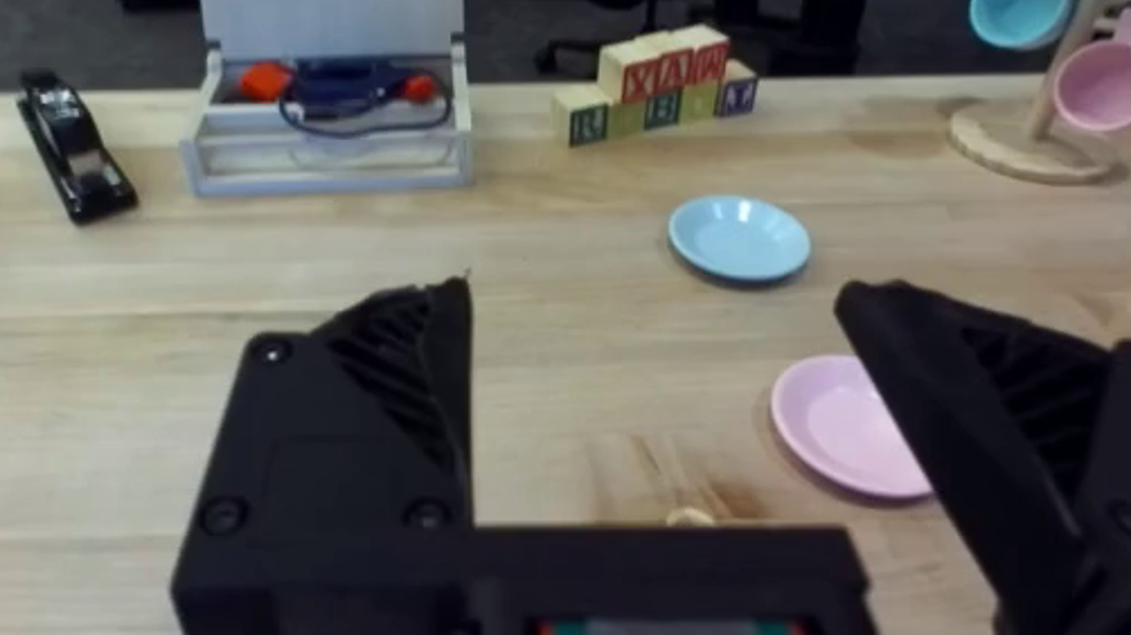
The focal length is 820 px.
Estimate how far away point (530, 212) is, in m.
0.516
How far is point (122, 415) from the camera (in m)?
0.385
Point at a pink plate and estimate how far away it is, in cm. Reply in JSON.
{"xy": [839, 424], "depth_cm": 37.1}
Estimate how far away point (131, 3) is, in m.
3.158
